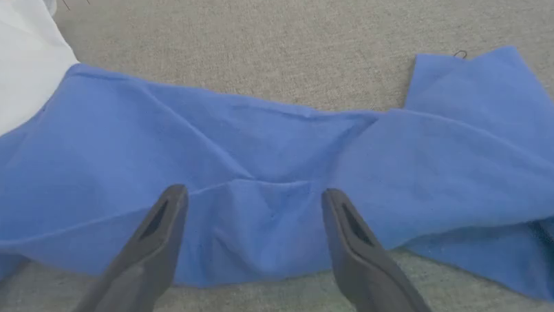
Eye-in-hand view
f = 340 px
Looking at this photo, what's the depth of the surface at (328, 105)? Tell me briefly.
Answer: Close to 16.6 centimetres.
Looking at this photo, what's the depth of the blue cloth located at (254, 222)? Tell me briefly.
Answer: Close to 12.2 centimetres.
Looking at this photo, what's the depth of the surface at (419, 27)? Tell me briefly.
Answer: Close to 19.5 centimetres.
